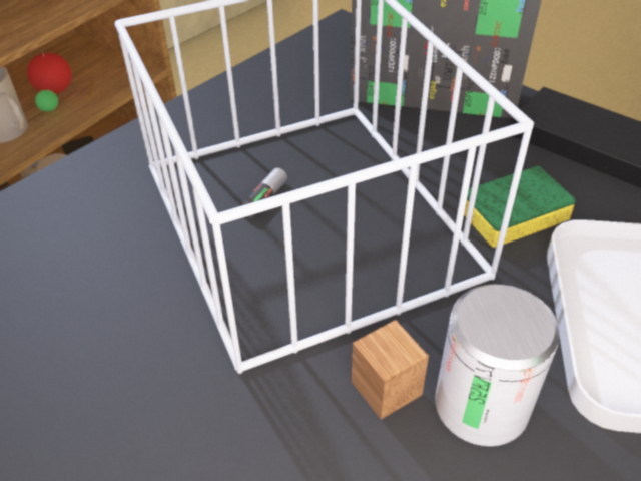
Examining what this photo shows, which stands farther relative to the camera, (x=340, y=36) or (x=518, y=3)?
(x=340, y=36)

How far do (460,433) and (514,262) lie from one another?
20.3 cm

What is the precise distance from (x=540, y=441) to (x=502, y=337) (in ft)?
0.394

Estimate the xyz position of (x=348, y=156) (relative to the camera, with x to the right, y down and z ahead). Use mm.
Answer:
(31, -94, 781)

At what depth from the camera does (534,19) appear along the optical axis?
2.420 ft

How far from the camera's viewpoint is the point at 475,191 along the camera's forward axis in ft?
2.068

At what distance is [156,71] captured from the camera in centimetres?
139.9

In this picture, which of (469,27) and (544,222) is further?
(469,27)

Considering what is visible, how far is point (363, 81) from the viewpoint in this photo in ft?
2.742

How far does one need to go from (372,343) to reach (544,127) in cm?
38.1

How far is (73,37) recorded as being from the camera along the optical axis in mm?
1500

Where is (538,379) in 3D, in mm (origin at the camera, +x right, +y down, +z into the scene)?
(149, 95, 473)

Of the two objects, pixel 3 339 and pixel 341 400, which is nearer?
pixel 341 400

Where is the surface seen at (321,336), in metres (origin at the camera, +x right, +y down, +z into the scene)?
(0.000, 0.082, 0.595)

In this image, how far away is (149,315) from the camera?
2.048ft

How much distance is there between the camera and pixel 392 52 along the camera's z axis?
0.800 m

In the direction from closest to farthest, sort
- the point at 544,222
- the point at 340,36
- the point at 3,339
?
the point at 3,339
the point at 544,222
the point at 340,36

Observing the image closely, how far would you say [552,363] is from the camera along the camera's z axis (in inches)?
22.94

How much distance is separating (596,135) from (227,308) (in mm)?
475

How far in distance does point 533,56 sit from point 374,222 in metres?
2.053

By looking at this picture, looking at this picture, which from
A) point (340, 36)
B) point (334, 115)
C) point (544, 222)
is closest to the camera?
point (544, 222)

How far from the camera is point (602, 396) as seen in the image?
1.825 ft

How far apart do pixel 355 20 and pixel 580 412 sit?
0.480 m
